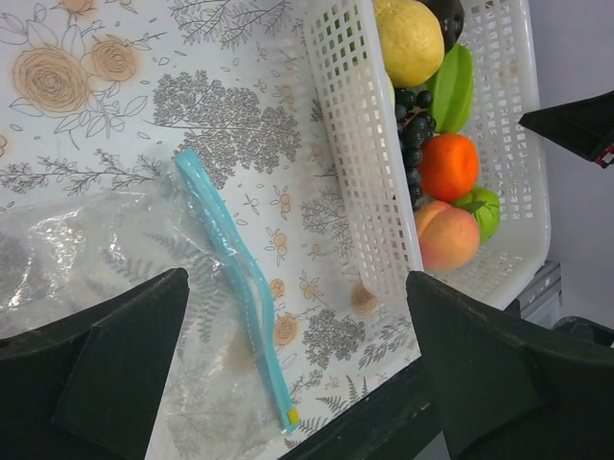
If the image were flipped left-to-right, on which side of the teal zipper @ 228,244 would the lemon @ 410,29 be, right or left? left
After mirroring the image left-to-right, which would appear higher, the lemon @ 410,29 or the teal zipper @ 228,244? the lemon
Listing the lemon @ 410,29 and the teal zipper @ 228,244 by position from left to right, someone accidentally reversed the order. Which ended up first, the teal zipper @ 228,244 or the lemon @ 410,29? the lemon
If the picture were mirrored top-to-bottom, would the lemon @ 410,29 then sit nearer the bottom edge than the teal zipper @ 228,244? yes
